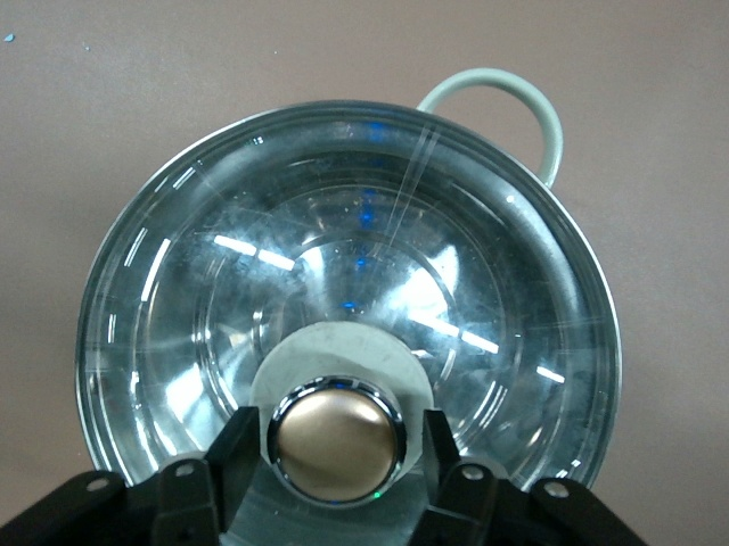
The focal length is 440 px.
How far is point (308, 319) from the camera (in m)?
0.23
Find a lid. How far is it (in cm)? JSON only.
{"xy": [378, 216], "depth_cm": 21.9}
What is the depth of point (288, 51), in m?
0.31
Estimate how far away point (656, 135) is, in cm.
31.3
